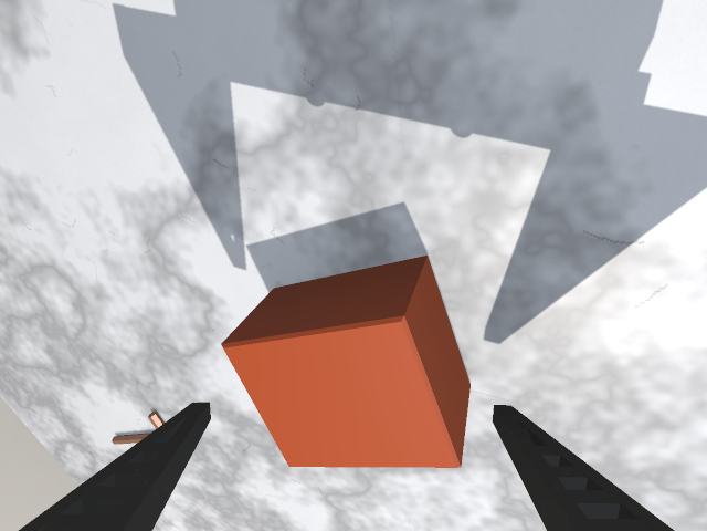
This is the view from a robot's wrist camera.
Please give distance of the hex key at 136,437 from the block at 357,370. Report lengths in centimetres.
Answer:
16.9 centimetres.
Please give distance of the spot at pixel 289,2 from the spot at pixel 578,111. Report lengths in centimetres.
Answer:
7.5 centimetres.
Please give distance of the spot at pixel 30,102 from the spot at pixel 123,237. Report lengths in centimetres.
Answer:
5.4 centimetres.
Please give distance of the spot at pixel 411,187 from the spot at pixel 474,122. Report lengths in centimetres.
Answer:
2.3 centimetres.
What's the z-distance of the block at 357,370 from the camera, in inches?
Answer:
4.4 inches.
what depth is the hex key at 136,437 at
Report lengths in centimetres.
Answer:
22.1 centimetres.
